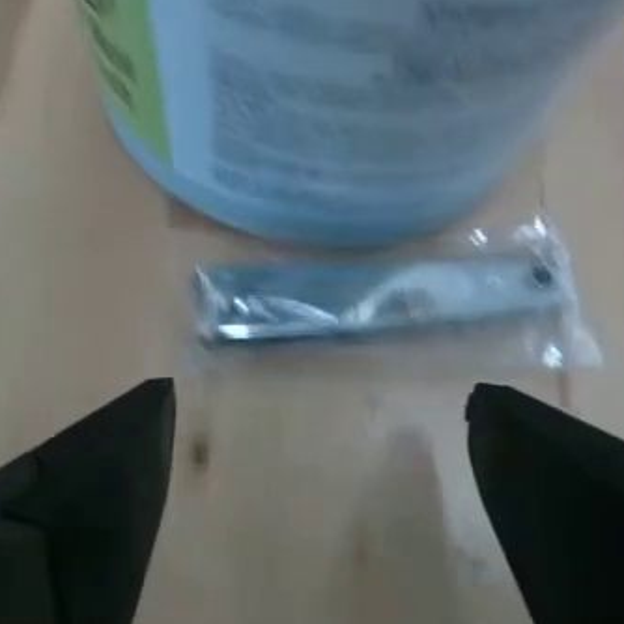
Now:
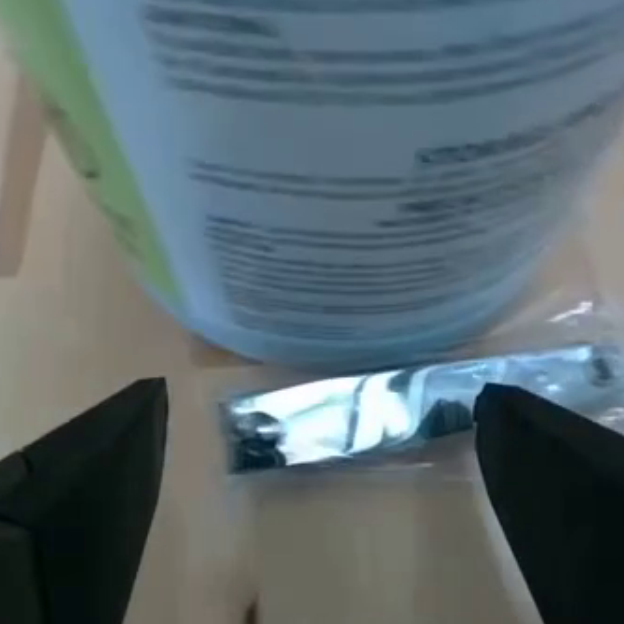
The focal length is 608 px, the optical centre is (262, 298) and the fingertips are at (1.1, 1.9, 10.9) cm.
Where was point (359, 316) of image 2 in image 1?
[338, 187]
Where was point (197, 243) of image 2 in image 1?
[199, 84]
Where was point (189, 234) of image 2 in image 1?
[193, 73]
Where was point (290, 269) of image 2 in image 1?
[283, 125]
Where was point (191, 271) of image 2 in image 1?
[185, 118]
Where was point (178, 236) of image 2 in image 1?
[180, 75]
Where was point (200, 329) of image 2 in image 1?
[179, 190]
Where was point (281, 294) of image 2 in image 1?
[270, 152]
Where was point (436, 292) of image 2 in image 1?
[413, 169]
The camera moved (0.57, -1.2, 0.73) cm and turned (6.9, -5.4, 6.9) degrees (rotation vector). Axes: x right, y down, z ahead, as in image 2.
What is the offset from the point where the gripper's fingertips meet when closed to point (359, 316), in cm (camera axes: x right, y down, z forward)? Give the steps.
Match in image 1: (338, 187)
Lens distortion: small
Without the rotation = (338, 187) rotated by (-6.9, 5.4, -6.9) degrees = (386, 248)
Shift in y = 248 - 316 = -68 px
Pixels from centre = 248 - 298 = -50 px
Depth = (focal length · move down - pixels from centre · move ahead) / shift = (608 · (-1.2) - (-50) · 0.73) / (-68) = (-729.6 - (-36.5)) / (-68) = -693.1 / (-68) = 10.2 cm
Right of the camera = (x - centre x) · depth / focal length = (359 - 262) · 10.2 / 608 = 1.6 cm
Down from the camera = (y - centre y) · depth / focal length = (316 - 298) · 10.2 / 608 = 0.3 cm
Offset = (right, down, depth) - fingertips = (1.6, 0.3, 10.2) - (1.1, 1.9, 10.9) = (0.5, -1.6, -0.7) cm
If I closed now, would that point be between the fingertips? maybe
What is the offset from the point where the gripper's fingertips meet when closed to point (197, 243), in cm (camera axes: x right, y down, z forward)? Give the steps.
Match in image 1: (199, 84)
Lens distortion: small
Without the rotation = (199, 84) rotated by (-6.9, 5.4, -6.9) degrees = (238, 170)
Shift in y = 170 - 243 = -73 px
Pixels from centre = 170 - 298 = -128 px
Depth = (focal length · move down - pixels from centre · move ahead) / shift = (608 · (-1.2) - (-128) · 0.73) / (-73) = (-729.6 - (-93.44)) / (-73) = -636.16 / (-73) = 8.7 cm
Right of the camera = (x - centre x) · depth / focal length = (197 - 262) · 8.7 / 608 = -0.9 cm
Down from the camera = (y - centre y) · depth / focal length = (243 - 298) · 8.7 / 608 = -0.8 cm
Offset = (right, down, depth) - fingertips = (-0.9, -0.8, 8.7) - (1.1, 1.9, 10.9) = (-2.0, -2.7, -2.2) cm
If I closed now, would that point be between the fingertips? no
